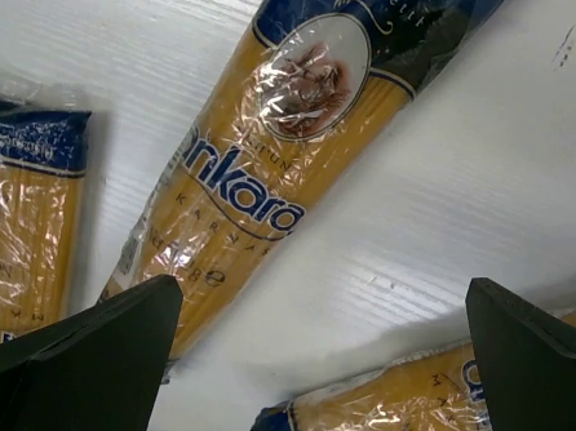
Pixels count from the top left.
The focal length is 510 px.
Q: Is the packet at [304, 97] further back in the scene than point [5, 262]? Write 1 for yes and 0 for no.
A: 0
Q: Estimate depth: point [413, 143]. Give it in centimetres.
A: 23.7
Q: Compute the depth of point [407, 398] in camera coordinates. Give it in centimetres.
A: 24.7
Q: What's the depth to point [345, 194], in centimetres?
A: 25.1
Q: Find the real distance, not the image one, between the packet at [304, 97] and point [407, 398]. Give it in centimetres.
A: 15.5
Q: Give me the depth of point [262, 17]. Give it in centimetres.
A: 20.8
